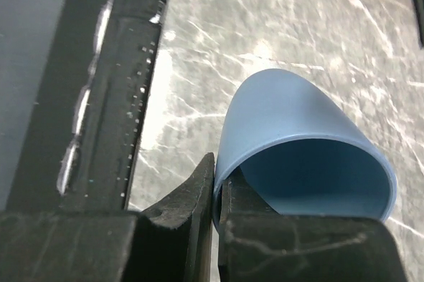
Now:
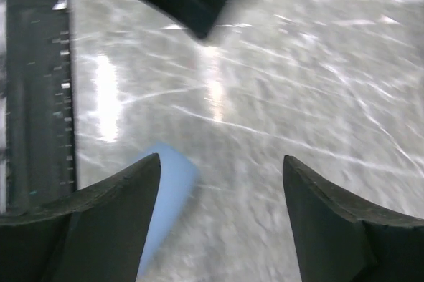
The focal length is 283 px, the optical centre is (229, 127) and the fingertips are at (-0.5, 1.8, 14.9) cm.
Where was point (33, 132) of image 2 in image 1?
[105, 125]
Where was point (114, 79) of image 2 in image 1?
[185, 92]
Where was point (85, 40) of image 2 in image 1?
[168, 53]
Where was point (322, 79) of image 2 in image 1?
[384, 135]
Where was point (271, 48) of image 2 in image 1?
[339, 94]
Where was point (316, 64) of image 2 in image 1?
[380, 118]
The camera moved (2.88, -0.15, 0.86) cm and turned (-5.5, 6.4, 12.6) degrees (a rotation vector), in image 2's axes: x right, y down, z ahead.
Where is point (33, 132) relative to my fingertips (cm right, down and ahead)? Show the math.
Same point in image 1: (105, 125)
Lens distortion: small
With the camera's turn undone = (105, 125) rotated by (5.5, -6.4, -12.6) degrees = (65, 129)
Parallax in x = 65 - 33 = 32 px
Pixels from centre = 65 - 229 = -164 px
Depth = (focal length · move right - pixels from centre · move ahead) / parallax = (283 · 2.88 - (-164) · 0.86) / 32 = (815.04 - (-141.04)) / 32 = 956.08 / 32 = 29.9 cm
Right of the camera ≈ -21.0 cm
Down from the camera ≈ 0.5 cm
From the fingertips = (right, down, depth) - fingertips = (-21.0, 0.5, 29.9) - (-0.5, 1.8, 14.9) = (-20.5, -1.3, 15.0) cm
Would closing now pinch that exact spot? no
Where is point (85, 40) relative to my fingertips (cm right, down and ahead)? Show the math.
Same point in image 1: (168, 53)
Lens distortion: small
With the camera's turn undone = (168, 53) rotated by (5.5, -6.4, -12.6) degrees = (113, 40)
Parallax in x = 113 - 85 = 28 px
Pixels from centre = 113 - 229 = -116 px
Depth = (focal length · move right - pixels from centre · move ahead) / parallax = (283 · 2.88 - (-116) · 0.86) / 28 = (815.04 - (-99.76)) / 28 = 914.8 / 28 = 32.7 cm
Right of the camera ≈ -16.8 cm
Down from the camera ≈ -10.2 cm
From the fingertips = (right, down, depth) - fingertips = (-16.8, -10.2, 32.7) - (-0.5, 1.8, 14.9) = (-16.3, -12.0, 17.8) cm
Would closing now pinch that exact spot? no
